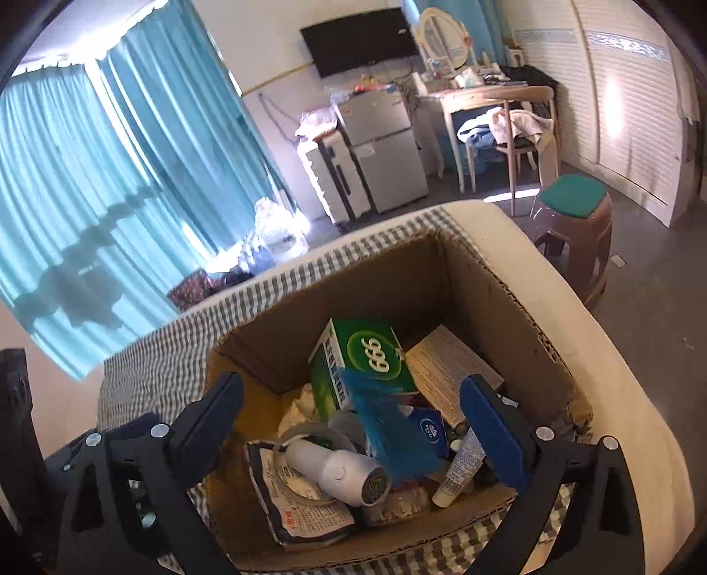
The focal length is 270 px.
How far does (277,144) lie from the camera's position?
1.688 m

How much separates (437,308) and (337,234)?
1.559 metres

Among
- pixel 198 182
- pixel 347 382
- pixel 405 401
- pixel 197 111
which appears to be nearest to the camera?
pixel 347 382

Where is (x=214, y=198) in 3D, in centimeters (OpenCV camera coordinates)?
(-111.6, -79.0, 189.9)

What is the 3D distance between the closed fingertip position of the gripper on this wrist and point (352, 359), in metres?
0.118

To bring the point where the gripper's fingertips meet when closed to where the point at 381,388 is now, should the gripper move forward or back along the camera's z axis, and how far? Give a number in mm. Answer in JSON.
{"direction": "forward", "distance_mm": 101}

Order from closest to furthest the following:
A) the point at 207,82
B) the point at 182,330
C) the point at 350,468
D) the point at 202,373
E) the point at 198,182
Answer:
the point at 350,468
the point at 202,373
the point at 182,330
the point at 207,82
the point at 198,182

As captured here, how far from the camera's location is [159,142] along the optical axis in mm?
1451

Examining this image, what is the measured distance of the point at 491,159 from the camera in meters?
1.472

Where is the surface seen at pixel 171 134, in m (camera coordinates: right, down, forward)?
(-1.378, -1.232, 1.451)

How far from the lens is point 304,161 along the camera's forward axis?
1.517 meters

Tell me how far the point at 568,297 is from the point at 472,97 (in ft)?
5.197

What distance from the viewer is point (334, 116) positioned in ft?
4.559

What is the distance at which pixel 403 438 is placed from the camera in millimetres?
189

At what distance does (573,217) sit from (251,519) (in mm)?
915

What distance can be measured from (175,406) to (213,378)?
0.323m

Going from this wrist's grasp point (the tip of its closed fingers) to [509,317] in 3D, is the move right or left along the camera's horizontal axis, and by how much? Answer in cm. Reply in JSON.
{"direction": "right", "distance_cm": 11.6}

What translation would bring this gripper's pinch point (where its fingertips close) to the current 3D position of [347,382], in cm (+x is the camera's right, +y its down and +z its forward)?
(-0.6, 3.3, 8.5)

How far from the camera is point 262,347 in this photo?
0.926 ft

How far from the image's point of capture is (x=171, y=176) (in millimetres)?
1658

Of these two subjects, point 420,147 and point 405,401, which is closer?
point 405,401

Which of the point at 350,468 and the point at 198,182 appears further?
the point at 198,182

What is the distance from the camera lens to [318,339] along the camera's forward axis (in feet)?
0.978

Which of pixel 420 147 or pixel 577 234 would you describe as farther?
pixel 420 147

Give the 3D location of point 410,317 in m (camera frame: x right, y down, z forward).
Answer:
(0.066, 0.023, 0.309)

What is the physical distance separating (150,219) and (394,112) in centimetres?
180.9

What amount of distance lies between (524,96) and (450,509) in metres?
1.509
